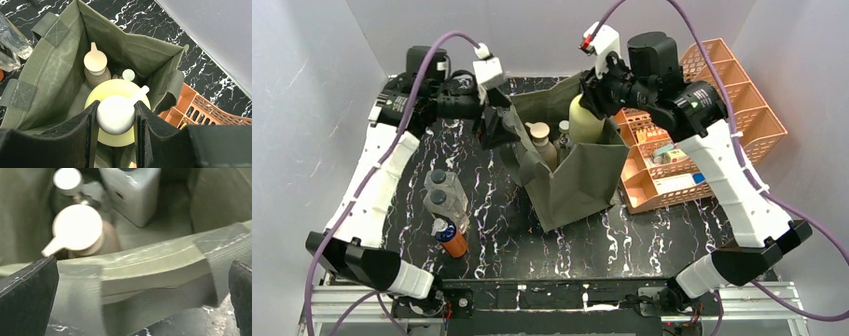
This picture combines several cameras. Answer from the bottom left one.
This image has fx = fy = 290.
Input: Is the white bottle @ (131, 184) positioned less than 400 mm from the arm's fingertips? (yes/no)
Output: yes
